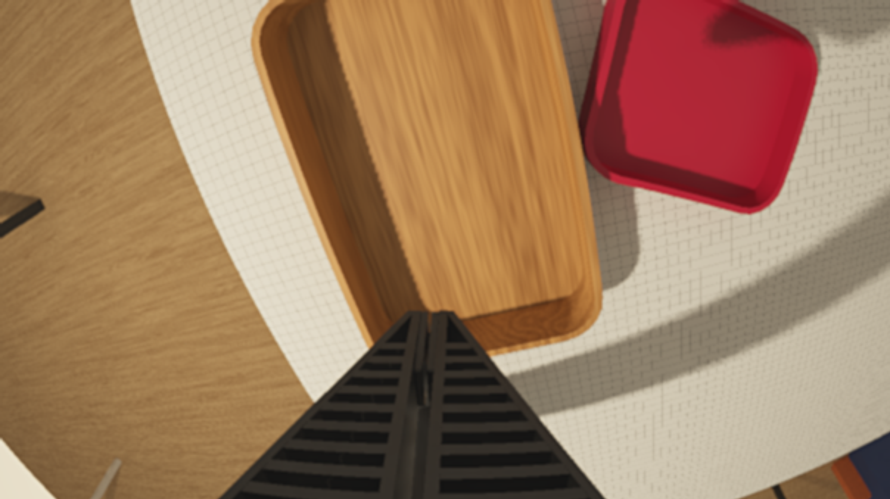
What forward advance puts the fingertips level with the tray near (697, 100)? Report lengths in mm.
206 millimetres
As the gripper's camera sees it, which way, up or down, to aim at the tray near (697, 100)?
up
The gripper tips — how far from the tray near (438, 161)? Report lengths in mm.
212 millimetres
